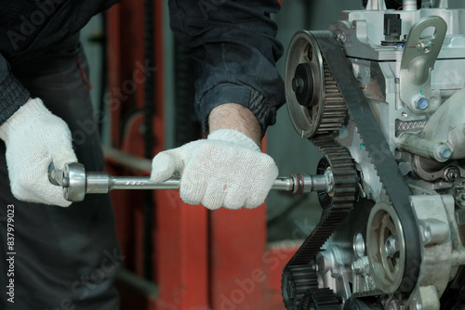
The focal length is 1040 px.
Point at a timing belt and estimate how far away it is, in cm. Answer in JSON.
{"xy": [375, 151], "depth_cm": 98.1}
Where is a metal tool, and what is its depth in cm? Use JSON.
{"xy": [107, 182], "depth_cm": 99.8}
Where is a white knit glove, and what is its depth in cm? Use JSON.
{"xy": [219, 171], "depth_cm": 106.3}
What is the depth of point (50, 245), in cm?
140.9
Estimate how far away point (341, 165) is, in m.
1.02
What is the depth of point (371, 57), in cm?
101.1
